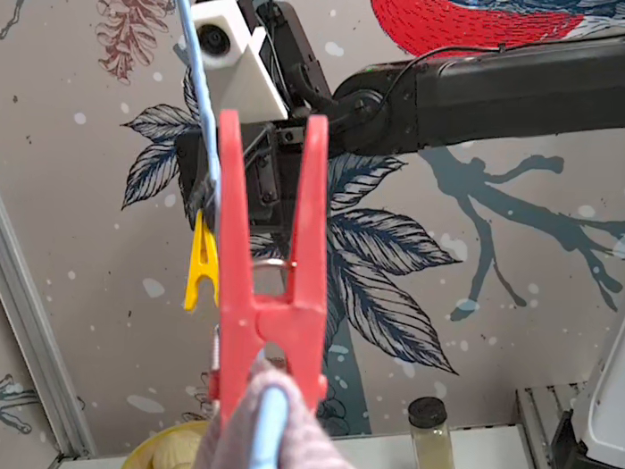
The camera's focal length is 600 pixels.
From where the camera sits, does the point at column 412, row 210 lie nearer than the point at column 379, row 83? Answer yes or no.
No.
Say how far the point at column 95, row 112 is from the point at column 373, row 283. Use mm.
446
Estimate the true distance between the point at column 379, row 83 and the point at column 45, row 449. Use mm.
853
Report the depth value at the point at column 45, row 449. Use mm.
972
How far back from the lens is the point at column 95, row 112 in mm?
829
What distance separates the point at column 373, row 283 from the camera in mm?
852
i need the depth for the point at column 512, row 343
Use mm.
851
What's the range from the camera to the point at column 343, row 280 in mm?
857
